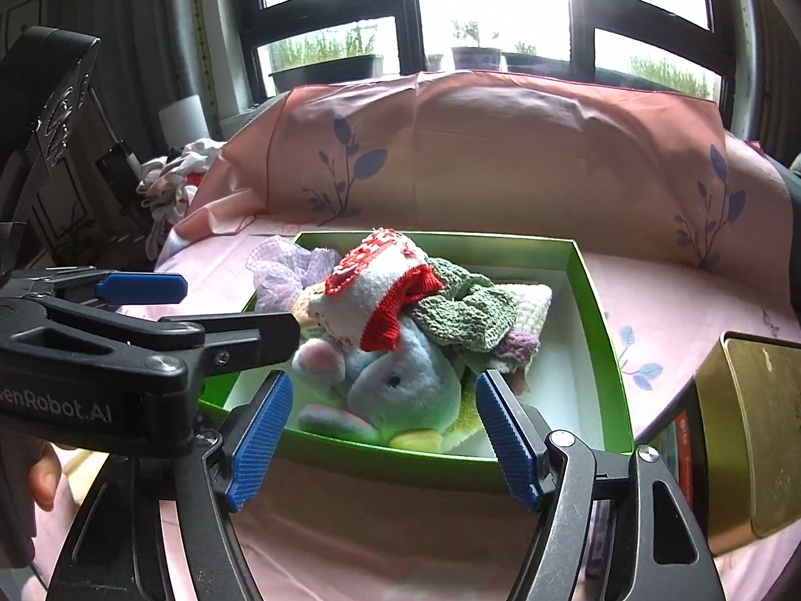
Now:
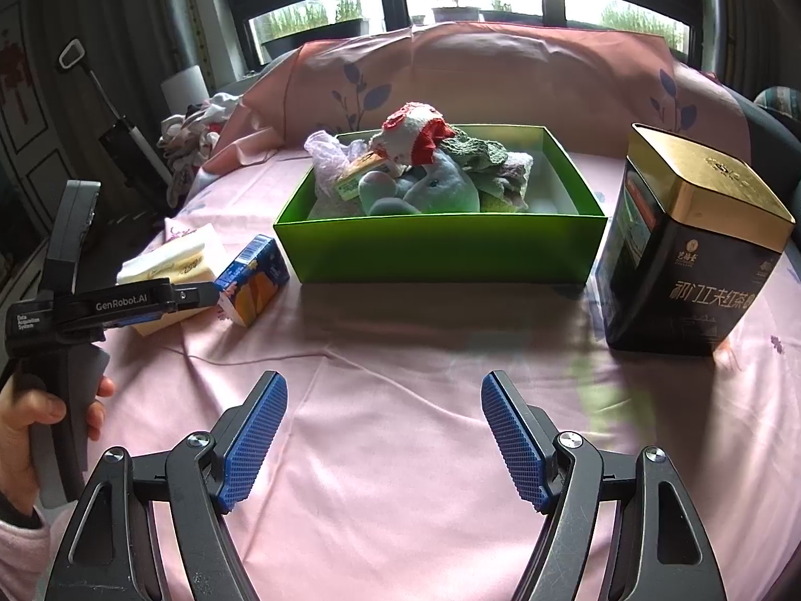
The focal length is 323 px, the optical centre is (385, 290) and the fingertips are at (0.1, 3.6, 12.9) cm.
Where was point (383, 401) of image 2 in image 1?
out of view
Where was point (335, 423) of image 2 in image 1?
out of view
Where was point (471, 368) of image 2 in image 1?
out of view
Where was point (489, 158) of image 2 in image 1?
[485, 337]
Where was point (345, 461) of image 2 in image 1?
out of view
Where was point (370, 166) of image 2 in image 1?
[311, 330]
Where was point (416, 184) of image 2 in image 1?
[373, 365]
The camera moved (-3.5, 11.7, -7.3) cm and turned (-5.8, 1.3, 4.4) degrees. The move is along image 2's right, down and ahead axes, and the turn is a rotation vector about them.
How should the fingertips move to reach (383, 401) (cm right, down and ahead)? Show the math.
Match in image 1: out of view, so can't triangulate
Depth: about 20.8 cm
Right of the camera: about -0.2 cm
Down from the camera: about 7.4 cm
From the fingertips = (right, down, depth) - fingertips = (-0.2, 7.4, 20.8) - (0.1, 3.6, 12.9) = (-0.3, 3.8, 7.9) cm
Would closing now pinch that exact spot? no
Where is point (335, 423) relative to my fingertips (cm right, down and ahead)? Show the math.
Match in image 1: out of view, so can't triangulate
Depth: about 20.0 cm
Right of the camera: about -3.4 cm
Down from the camera: about 8.8 cm
From the fingertips = (right, down, depth) - fingertips = (-3.4, 8.8, 20.0) - (0.1, 3.6, 12.9) = (-3.5, 5.2, 7.1) cm
Would closing now pinch that exact spot? no
